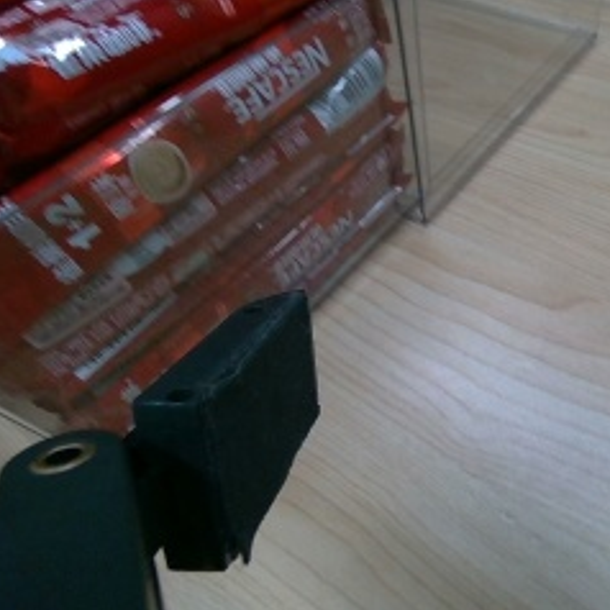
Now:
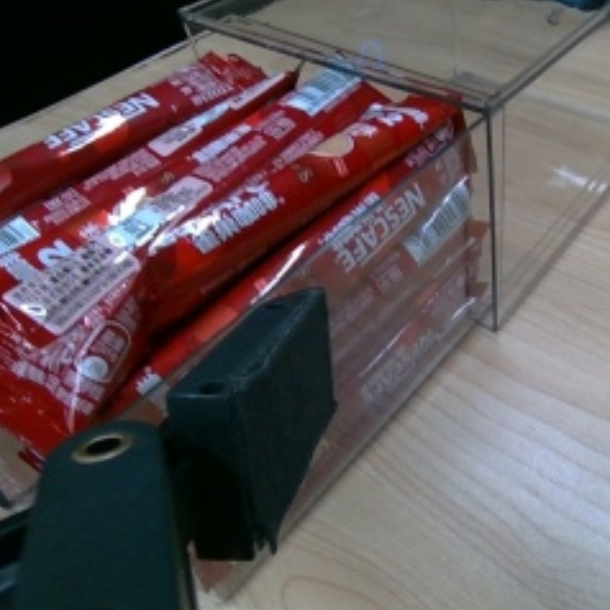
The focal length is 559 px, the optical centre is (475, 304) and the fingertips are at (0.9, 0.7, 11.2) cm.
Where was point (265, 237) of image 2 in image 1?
[141, 73]
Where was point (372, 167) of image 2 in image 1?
[266, 14]
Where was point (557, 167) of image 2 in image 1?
[492, 70]
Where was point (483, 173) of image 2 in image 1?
[395, 44]
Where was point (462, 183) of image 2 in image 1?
[374, 50]
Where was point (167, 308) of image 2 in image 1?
[27, 140]
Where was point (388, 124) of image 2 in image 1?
out of view
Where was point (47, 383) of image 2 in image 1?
out of view
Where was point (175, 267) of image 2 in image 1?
[30, 90]
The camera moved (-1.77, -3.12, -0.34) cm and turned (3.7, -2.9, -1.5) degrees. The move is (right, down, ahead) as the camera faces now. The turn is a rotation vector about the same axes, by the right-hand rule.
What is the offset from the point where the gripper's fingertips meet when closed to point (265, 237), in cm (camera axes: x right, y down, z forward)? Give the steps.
Match in image 1: (141, 73)
Lens distortion: small
Corrected for the turn = (141, 73) rotated by (-3.7, 2.9, 1.5) degrees = (191, 112)
Parallax in y = 112 − 237 = -125 px
Pixels from centre = 112 − 304 = -192 px
Depth = (focal length × move down − pixels from centre × move ahead) ÷ parallax = (559 × (-3.12) − (-192) × (-0.34)) ÷ (-125) = (-1744.08 − 65.28) ÷ (-125) = -1809.36 ÷ (-125) = 14.5 cm
Right of the camera = (x − centre x) × depth ÷ focal length = (265 − 475) × 14.5 ÷ 559 = -5.4 cm
Down from the camera = (y − centre y) × depth ÷ focal length = (237 − 304) × 14.5 ÷ 559 = -1.7 cm
Offset = (right, down, depth) − fingertips = (-5.4, -1.7, 14.5) − (0.9, 0.7, 11.2) = (-6.3, -2.4, 3.3) cm
Between the fingers? no
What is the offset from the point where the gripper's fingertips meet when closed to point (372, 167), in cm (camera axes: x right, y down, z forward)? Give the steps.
Match in image 1: (266, 14)
Lens distortion: small
Corrected for the turn = (266, 14) rotated by (-3.7, 2.9, 1.5) degrees = (310, 58)
Parallax in y = 58 − 167 = -109 px
Pixels from centre = 58 − 304 = -246 px
Depth = (focal length × move down − pixels from centre × move ahead) ÷ parallax = (559 × (-3.12) − (-246) × (-0.34)) ÷ (-109) = (-1744.08 − 83.64) ÷ (-109) = -1827.72 ÷ (-109) = 16.8 cm
Right of the camera = (x − centre x) × depth ÷ focal length = (372 − 475) × 16.8 ÷ 559 = -3.1 cm
Down from the camera = (y − centre y) × depth ÷ focal length = (167 − 304) × 16.8 ÷ 559 = -4.1 cm
Offset = (right, down, depth) − fingertips = (-3.1, -4.1, 16.8) − (0.9, 0.7, 11.2) = (-4.0, -4.8, 5.6) cm
Between the fingers? no
